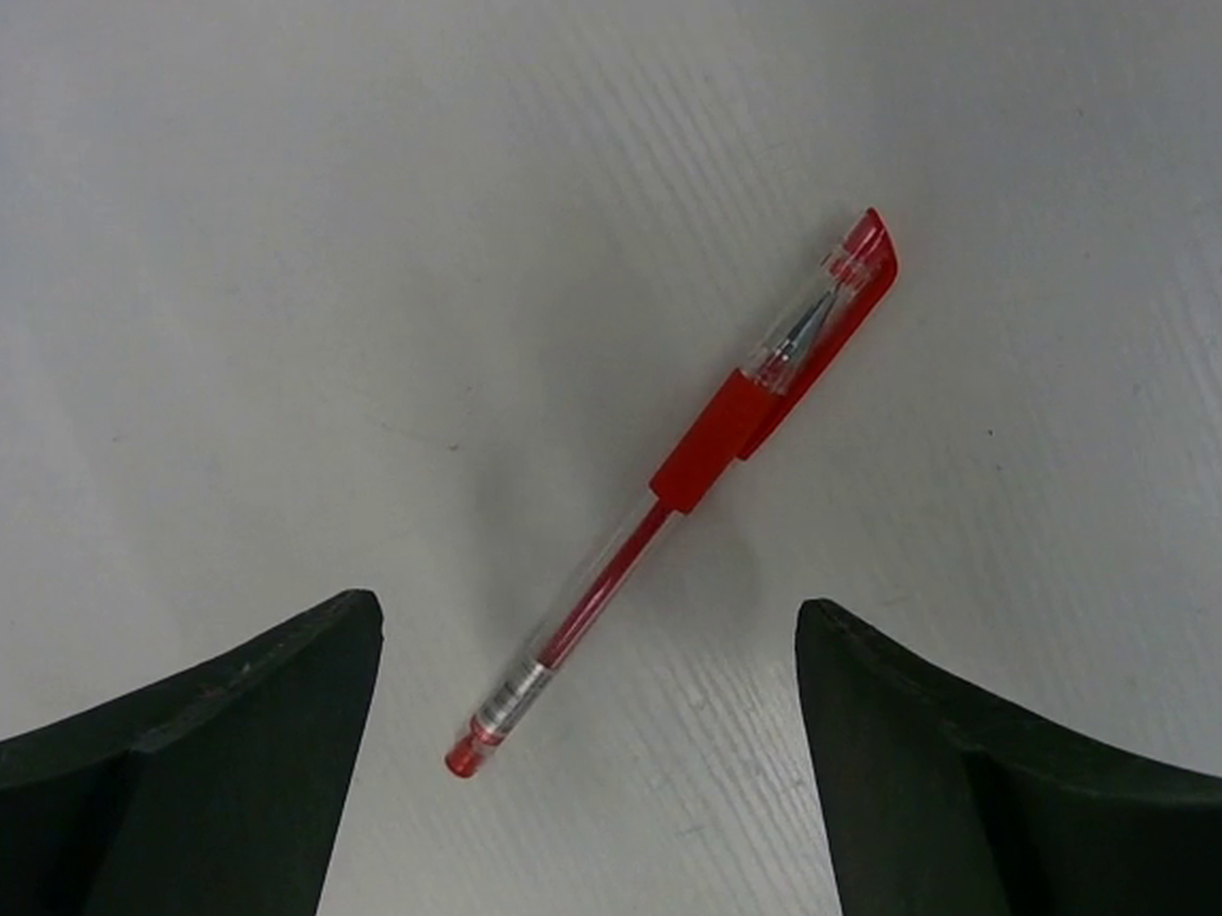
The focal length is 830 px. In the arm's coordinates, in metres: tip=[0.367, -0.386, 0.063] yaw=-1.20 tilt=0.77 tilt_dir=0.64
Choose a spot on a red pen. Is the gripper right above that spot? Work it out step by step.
Red pen: at (857, 273)
Going straight down, the gripper lands at: (620, 581)
Error right in the image ≈ 0.046 m
Error up in the image ≈ 0.059 m
Image right, in the arm's axes = (cos(yaw), sin(yaw)) = (cos(-1.20), sin(-1.20)) = (0.362, -0.932)
Image up, in the arm's axes = (-sin(yaw), cos(yaw)) = (0.932, 0.362)
Move = error right × image right + error up × image up = 0.046 × (0.362, -0.932) + 0.059 × (0.932, 0.362) = (0.072, -0.022) m
Target = tip + move = (0.367, -0.386) + (0.072, -0.022) = (0.439, -0.408) m
Distance to move = √(0.072² + (-0.022)²) = 0.075 m
Lined up (within 0.02 m)? 0.075 ≥ 0.02, so no
